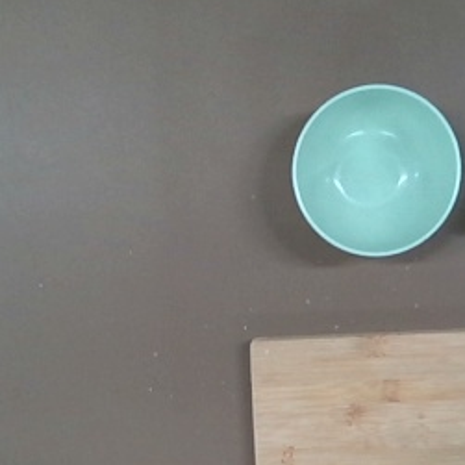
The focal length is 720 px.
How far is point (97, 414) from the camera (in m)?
0.591
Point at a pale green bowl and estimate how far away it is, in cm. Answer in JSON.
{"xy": [378, 163], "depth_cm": 54.6}
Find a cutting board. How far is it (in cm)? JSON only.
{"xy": [399, 449], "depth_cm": 58.1}
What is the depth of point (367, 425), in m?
0.578
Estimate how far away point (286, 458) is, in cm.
58.3
